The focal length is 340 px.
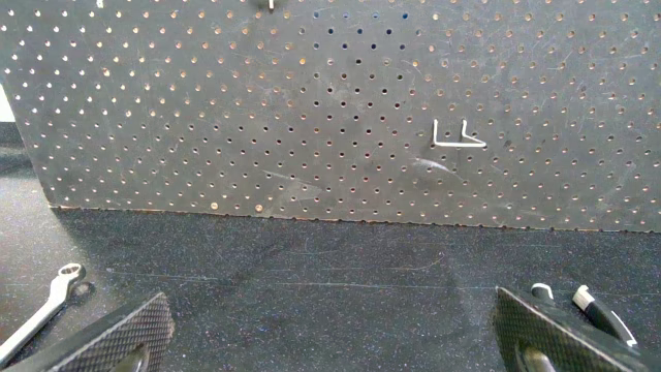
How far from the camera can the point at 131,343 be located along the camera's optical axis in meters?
0.08

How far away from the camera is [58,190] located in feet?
1.29

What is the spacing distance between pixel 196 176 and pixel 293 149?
0.12m

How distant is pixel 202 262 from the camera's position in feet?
1.06

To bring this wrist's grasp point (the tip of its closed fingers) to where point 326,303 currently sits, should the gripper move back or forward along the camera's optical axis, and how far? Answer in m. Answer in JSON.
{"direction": "forward", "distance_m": 0.186}

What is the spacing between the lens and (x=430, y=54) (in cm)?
29.7

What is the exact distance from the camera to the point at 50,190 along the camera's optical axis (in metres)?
0.39

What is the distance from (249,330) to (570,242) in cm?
33.1

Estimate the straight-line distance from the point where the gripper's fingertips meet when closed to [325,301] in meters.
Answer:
0.20

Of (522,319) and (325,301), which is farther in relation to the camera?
(325,301)

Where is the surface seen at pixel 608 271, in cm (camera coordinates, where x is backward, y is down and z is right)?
(-31.0, 7.9, 26.7)

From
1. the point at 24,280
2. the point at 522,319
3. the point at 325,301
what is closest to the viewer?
the point at 522,319

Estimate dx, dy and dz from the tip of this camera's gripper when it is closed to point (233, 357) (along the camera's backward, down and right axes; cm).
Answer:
(-14.5, 8.7, -6.5)

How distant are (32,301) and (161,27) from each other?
10.44 inches

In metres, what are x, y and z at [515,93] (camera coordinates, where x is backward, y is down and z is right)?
(-0.306, -0.086, 0.177)

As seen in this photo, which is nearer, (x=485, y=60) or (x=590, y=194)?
(x=485, y=60)

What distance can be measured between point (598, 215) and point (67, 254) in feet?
1.81

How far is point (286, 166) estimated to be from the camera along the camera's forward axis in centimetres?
35.5

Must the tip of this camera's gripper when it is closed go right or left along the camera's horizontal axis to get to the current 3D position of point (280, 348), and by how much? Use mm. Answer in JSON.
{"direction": "left", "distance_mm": 32}

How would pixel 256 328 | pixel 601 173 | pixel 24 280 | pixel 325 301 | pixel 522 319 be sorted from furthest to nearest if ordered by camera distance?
pixel 601 173
pixel 24 280
pixel 325 301
pixel 256 328
pixel 522 319

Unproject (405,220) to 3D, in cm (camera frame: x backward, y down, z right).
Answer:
(-37.2, 3.7, 9.1)

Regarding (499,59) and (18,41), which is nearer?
(499,59)

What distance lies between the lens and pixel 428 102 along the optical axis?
0.32 m

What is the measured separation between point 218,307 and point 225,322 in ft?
0.06

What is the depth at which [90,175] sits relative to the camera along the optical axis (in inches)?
14.96

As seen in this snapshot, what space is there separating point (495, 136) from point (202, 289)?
309mm

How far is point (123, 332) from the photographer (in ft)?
0.26
